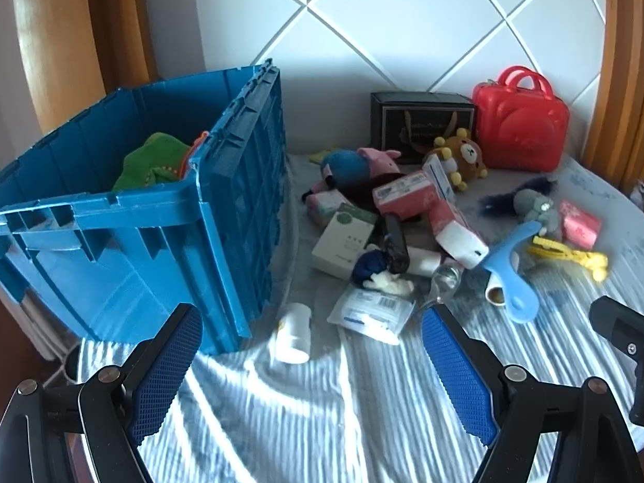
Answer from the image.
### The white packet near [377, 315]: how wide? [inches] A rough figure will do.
Roughly 3 in.

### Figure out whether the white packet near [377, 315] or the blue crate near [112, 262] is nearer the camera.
The blue crate.

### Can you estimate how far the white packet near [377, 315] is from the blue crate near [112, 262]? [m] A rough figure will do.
Roughly 0.35 m.

